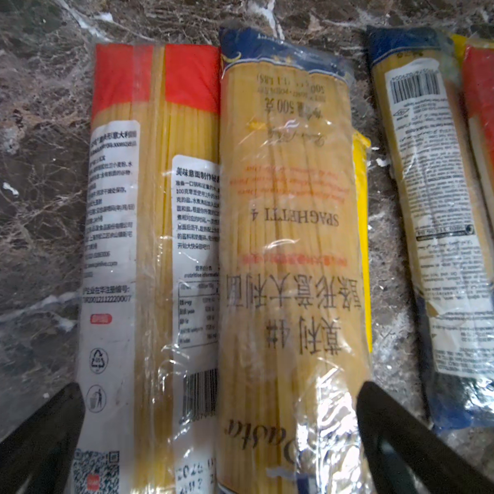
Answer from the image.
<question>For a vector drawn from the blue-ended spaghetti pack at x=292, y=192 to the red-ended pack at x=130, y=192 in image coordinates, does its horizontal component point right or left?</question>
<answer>Left.</answer>
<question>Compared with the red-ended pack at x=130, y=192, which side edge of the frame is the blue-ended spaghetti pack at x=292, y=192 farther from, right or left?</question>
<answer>Left.</answer>
